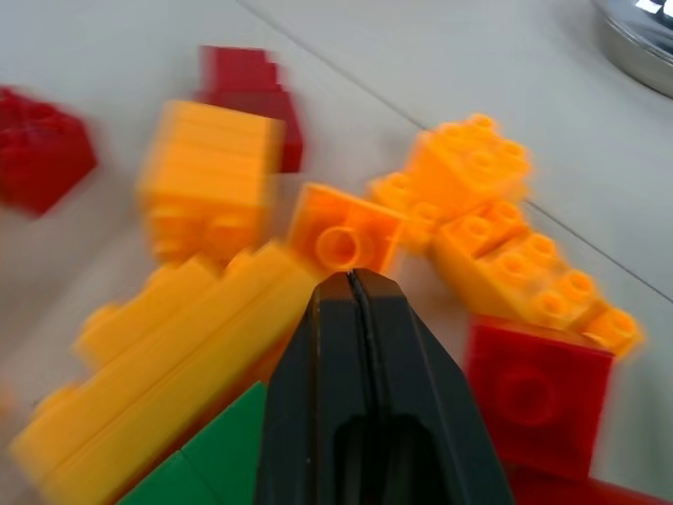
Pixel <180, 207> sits 0.12m from the camera.
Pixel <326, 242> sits 0.12m from the camera.
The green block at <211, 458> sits 0.08m from the camera.
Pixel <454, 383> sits 0.06m from the camera.
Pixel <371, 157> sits 0.18m from the camera.
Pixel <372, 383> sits 0.06m from the camera.
